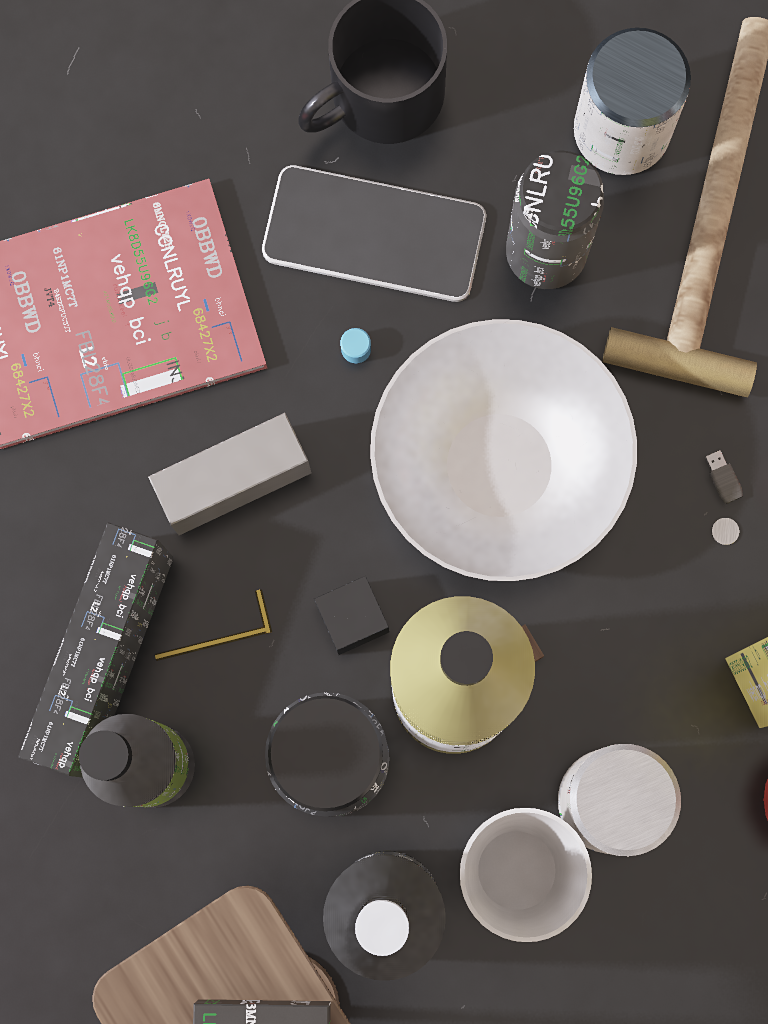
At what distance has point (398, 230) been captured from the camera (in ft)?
4.705

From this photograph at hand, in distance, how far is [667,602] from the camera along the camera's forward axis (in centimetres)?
139.5

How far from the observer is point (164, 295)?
4.667 feet

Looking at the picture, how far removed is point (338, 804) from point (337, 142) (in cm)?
51.7

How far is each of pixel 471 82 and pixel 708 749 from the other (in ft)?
1.755

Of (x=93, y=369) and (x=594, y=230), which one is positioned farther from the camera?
(x=93, y=369)

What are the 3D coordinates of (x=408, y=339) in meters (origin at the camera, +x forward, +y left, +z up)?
(1.429, -0.018, 0.129)

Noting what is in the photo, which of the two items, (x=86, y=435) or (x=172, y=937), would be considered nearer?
(x=172, y=937)

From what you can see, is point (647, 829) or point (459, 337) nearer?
point (647, 829)

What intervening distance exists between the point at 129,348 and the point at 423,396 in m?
0.222

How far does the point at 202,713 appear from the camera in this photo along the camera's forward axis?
138.6 cm

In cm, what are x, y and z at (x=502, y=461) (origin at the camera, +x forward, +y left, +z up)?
(140.9, -8.8, 3.7)

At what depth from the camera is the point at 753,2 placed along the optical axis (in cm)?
146.8

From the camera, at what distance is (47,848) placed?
1.372 meters

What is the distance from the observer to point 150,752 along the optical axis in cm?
121.8

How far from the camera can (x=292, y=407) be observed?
142.2 cm

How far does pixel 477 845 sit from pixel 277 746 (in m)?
0.161

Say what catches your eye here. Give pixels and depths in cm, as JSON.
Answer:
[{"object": "jar", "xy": [327, 755], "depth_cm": 125.4}, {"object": "mug", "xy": [383, 67], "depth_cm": 145.9}]
